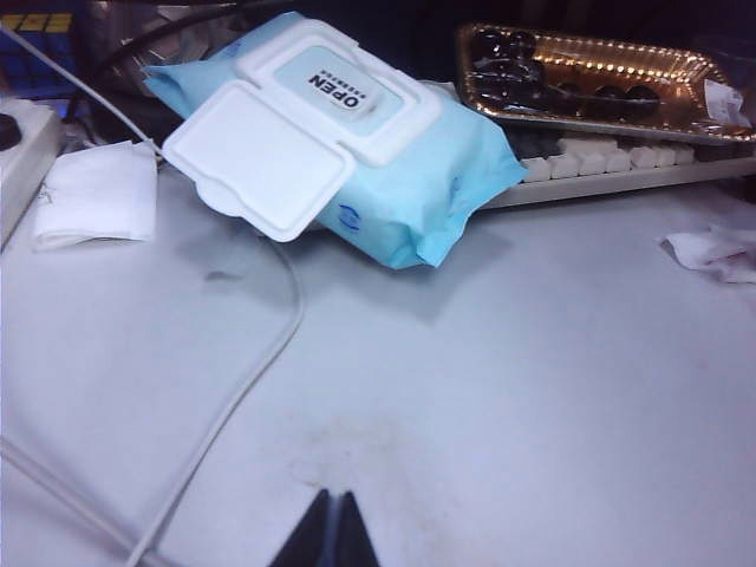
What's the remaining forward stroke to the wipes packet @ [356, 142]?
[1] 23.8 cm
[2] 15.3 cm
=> [1] 23.8 cm
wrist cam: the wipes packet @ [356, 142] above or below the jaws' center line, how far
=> Up: 0.3 cm
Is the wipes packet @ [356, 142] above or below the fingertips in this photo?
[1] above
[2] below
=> [1] above
